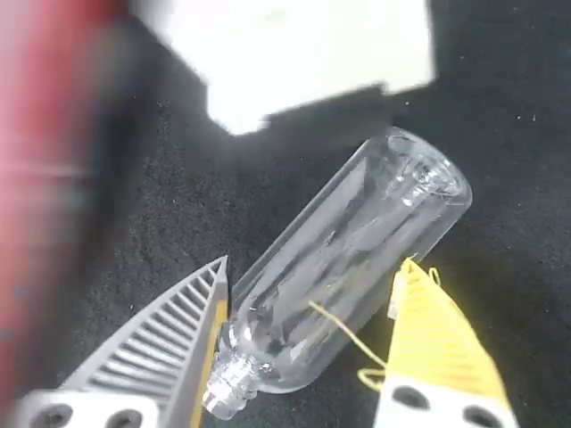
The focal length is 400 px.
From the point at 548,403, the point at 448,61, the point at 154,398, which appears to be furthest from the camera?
the point at 448,61

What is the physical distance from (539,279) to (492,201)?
3.6 cm

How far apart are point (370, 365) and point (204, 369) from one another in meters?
0.092

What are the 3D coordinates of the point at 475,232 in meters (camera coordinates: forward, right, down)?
(0.172, 0.081, 0.008)

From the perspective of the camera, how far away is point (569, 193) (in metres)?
0.163

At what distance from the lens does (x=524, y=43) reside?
7.64 inches

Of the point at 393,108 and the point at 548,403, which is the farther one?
the point at 393,108

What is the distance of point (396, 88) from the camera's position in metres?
0.209

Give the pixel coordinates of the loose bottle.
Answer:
(348,251)

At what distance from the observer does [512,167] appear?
17.5cm

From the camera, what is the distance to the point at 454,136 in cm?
19.0

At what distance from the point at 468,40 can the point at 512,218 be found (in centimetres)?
9.8

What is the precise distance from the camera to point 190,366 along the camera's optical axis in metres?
0.091

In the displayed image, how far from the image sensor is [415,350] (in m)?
0.093

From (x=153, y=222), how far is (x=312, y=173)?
10.1 centimetres

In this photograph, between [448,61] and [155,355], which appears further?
[448,61]

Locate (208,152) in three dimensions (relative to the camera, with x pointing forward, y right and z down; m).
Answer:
(0.245, -0.047, -0.037)

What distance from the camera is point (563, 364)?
144 mm
